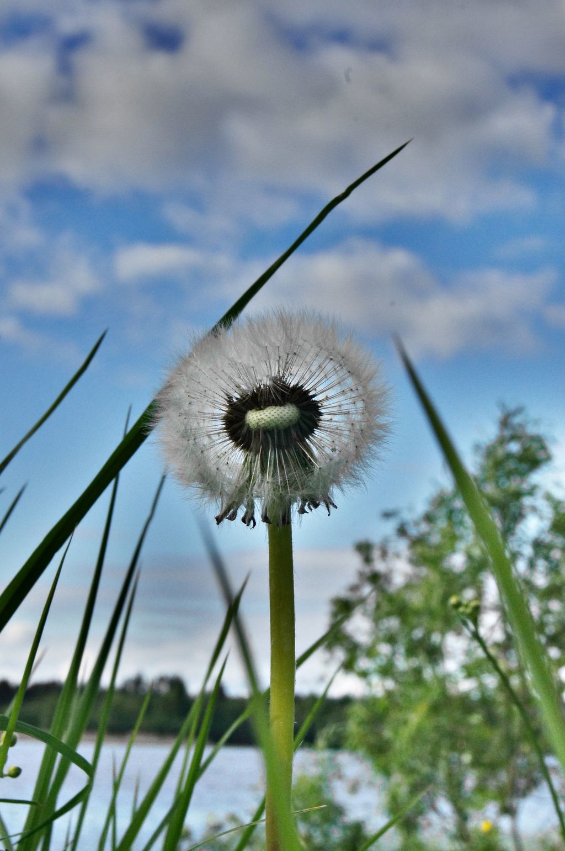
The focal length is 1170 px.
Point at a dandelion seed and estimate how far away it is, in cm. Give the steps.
Position in the image: (273, 416)
Edge pixels: (164, 447), (383, 385)
Apparent size = √((383 - 164)² + (447 - 385)²) = 228 px
True size ≈ 4.8 cm
Depth = focal length · true size / apparent size = 1170 · 4.8 / 228 = 24.6 cm
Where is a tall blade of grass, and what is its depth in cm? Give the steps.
Position in the image: (79, 649)
Edge pixels: (43, 792), (117, 478)
Apparent size = √((117 - 43)² + (792 - 478)²) = 323 px
True size ≈ 6.4 cm
Depth = focal length · true size / apparent size = 1170 · 6.4 / 323 = 23.2 cm
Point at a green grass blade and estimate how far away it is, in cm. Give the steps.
Position in the image: (299, 242)
Edge pixels: (212, 330), (409, 139)
Apparent size = √((409 - 212)² + (330 - 139)²) = 274 px
True size ≈ 5.2 cm
Depth = focal length · true size / apparent size = 1170 · 5.2 / 274 = 22.2 cm
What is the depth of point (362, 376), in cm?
25.4
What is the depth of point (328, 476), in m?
0.242
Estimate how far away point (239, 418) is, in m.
0.250
